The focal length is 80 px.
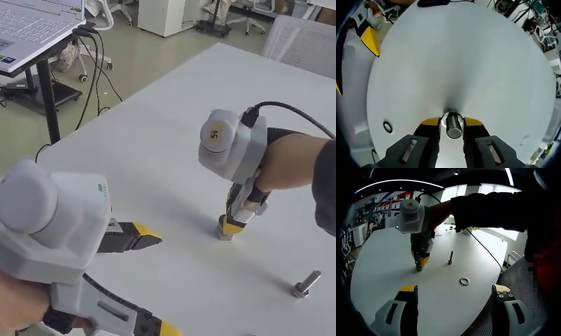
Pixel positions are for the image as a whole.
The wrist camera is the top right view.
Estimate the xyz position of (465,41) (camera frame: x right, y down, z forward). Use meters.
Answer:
(0.038, -0.094, 0.154)

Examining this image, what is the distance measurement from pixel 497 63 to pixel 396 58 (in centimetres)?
23.1

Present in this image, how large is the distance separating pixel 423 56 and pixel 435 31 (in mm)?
70

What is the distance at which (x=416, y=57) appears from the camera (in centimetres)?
15.1

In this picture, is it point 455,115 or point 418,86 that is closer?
point 455,115

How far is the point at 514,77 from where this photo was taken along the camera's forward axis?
15.1 centimetres

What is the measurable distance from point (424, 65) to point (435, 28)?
0.325ft

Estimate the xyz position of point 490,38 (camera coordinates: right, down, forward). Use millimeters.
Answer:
(106, -115, 156)

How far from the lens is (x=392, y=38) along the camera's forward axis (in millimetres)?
154

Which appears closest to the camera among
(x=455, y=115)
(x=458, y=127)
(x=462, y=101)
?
(x=458, y=127)

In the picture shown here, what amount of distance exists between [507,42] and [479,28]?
92 mm

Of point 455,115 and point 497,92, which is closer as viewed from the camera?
point 455,115

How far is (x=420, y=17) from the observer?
159 millimetres

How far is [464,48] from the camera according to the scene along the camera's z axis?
153 mm

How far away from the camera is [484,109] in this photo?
0.479ft

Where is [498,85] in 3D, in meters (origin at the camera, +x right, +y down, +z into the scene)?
(0.108, 0.003, 0.149)

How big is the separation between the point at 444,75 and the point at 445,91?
0.03m

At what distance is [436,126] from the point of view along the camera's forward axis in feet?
0.25

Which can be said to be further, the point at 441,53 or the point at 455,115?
the point at 441,53

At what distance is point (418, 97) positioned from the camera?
0.479 feet

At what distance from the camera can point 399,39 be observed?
0.15 m

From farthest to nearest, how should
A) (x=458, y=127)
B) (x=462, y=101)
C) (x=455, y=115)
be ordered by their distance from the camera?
(x=462, y=101)
(x=455, y=115)
(x=458, y=127)
